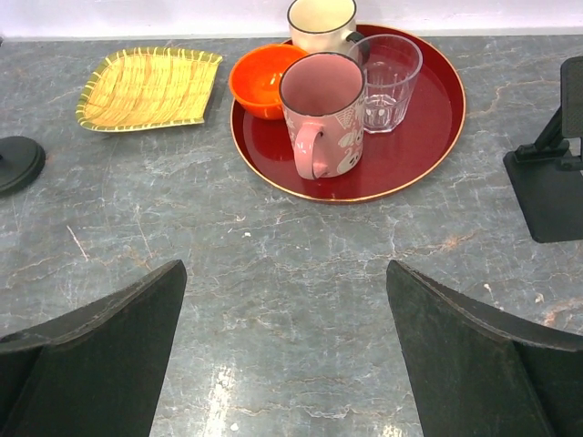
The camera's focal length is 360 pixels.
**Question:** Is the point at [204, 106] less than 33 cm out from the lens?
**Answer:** no

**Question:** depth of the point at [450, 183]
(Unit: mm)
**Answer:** Somewhere near 418 mm.

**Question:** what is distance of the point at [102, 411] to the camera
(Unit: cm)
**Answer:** Around 8.5 cm.

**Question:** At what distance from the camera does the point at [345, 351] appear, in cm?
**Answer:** Depth: 35.6 cm.

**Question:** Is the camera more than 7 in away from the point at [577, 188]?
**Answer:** yes

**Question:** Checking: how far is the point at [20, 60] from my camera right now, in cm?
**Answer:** It's about 66.7 cm away.

